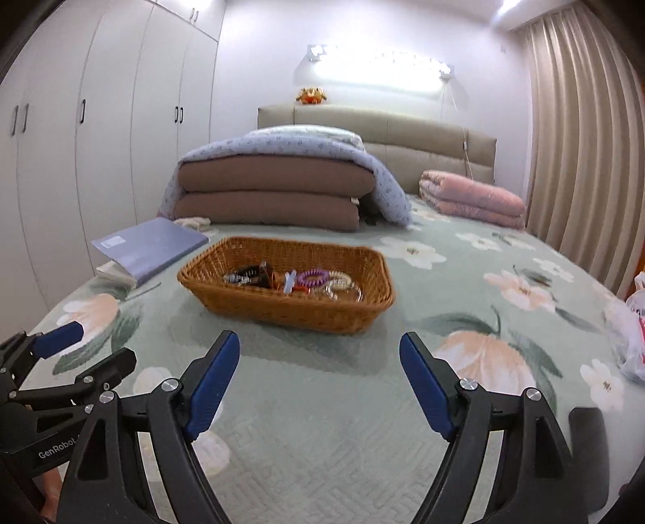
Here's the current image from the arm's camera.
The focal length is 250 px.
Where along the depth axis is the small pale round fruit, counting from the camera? not in the image
the depth at pixel (175, 105)? around 1222 mm
Point to the lilac folder. (153, 242)
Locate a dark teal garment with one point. not found
Give a pixel on a pink blanket, and its distance along the optical axis in mm. (472, 198), 1093 mm
